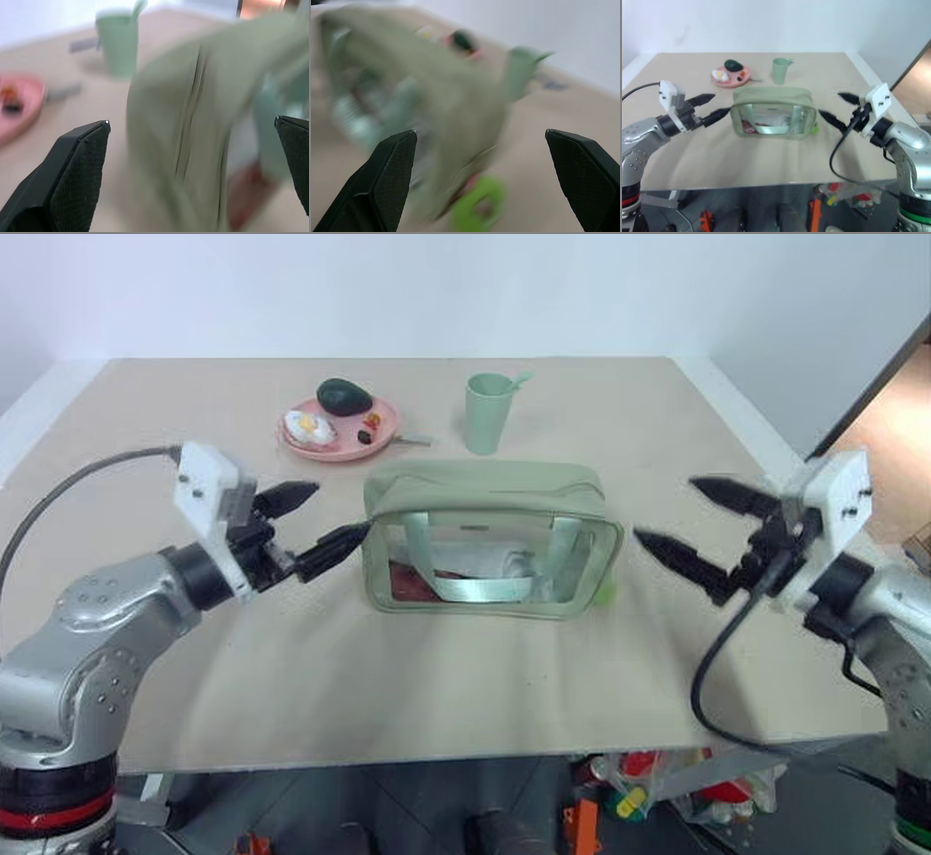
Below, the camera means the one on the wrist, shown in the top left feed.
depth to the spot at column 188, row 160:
0.157 metres.
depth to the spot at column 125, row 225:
0.224 metres.
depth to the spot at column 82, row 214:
0.076 metres.
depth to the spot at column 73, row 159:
0.071 metres.
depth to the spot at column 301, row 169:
0.082 metres.
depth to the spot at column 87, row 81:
0.454 metres.
